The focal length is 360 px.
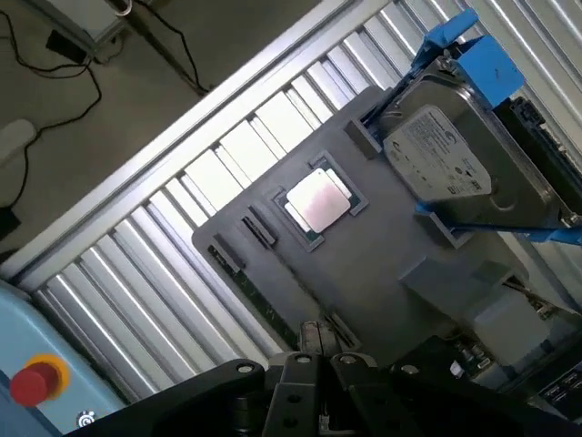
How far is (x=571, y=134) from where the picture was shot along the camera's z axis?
0.309 metres

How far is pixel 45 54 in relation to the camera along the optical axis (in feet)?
3.873

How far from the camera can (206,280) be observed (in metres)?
0.318

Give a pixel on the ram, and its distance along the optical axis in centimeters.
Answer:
(259, 297), 29.9 centimeters

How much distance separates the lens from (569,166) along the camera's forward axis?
154mm

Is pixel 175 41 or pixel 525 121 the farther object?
pixel 175 41

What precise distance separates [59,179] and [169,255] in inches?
43.95

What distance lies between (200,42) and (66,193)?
2.189 feet

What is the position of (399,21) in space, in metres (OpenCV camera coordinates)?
(0.094, -0.173, 0.306)

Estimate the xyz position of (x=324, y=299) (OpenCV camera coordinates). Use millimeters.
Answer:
(29, 65, 307)

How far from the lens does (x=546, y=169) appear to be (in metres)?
0.156

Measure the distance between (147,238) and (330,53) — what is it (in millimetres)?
227

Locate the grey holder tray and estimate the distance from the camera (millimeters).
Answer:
[381,263], 305 millimeters

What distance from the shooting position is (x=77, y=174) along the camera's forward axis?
1.188m

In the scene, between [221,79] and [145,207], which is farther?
[221,79]

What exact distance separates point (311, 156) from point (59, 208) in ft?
3.925

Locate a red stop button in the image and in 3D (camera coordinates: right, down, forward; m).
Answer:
(32, 381), at (-0.193, 0.119, 0.264)

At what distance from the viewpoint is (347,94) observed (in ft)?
1.013

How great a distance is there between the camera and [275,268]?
306mm
